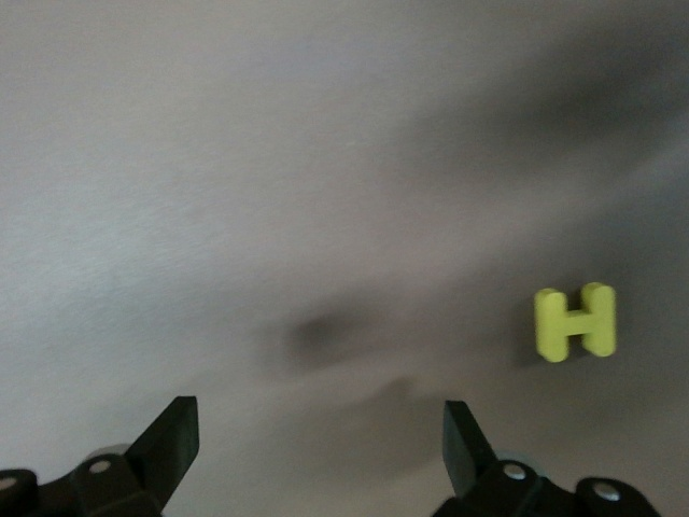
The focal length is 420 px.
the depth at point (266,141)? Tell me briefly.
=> Somewhere near 17.5 centimetres.
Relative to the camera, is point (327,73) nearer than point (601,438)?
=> Yes
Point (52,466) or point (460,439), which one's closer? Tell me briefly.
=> Point (460,439) is closest.
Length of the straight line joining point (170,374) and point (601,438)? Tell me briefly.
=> About 20.5 centimetres.
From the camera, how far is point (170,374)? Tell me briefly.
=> It's about 19.4 centimetres away.
